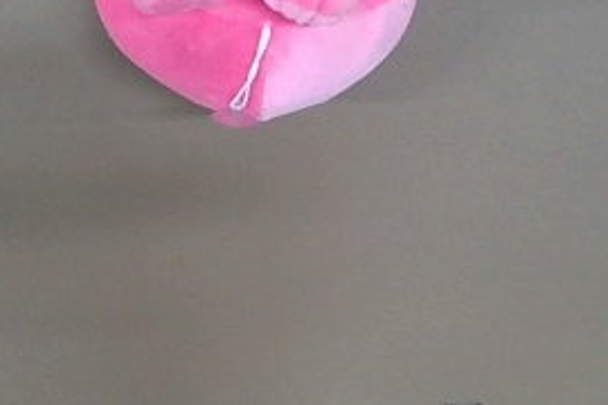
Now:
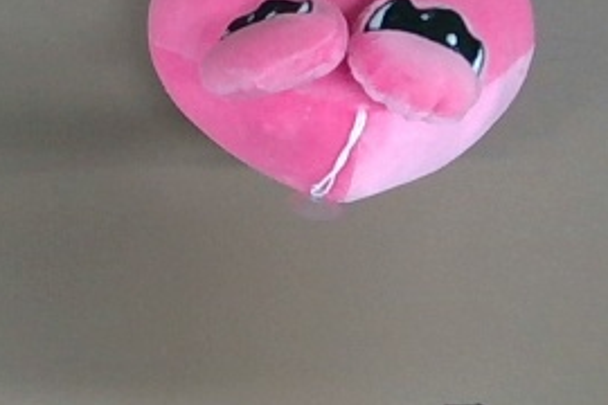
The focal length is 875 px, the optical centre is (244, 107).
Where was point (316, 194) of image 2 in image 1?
[235, 107]
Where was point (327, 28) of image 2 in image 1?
out of view
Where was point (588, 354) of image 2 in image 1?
[493, 276]
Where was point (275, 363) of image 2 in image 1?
[218, 298]
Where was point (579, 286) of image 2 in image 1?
[480, 213]
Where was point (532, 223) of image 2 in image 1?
[435, 158]
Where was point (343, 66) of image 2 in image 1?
out of view
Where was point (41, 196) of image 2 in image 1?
[5, 152]
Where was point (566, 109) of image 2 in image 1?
[456, 54]
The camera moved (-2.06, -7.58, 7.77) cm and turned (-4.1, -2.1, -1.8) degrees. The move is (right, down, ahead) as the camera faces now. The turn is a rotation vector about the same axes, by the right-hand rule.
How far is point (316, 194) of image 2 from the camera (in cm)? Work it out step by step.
In image 1: (235, 107)
Lens distortion: small
Corrected for the turn = (235, 107) rotated by (4.1, 2.1, 1.8) degrees = (268, 44)
Parallax in y = 44 − 194 = -150 px
Pixels from centre = 44 − 107 = -63 px
Depth = (focal length × move down − pixels from centre × move ahead) ÷ parallax = (875 × (-7.58) − (-63) × 7.77) ÷ (-150) = (-6632.5 − (-489.51)) ÷ (-150) = -6142.99 ÷ (-150) = 41.0 cm
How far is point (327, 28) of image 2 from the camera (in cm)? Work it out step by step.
In image 1: out of view, so can't triangulate
Depth by eye ≈ 32.9 cm
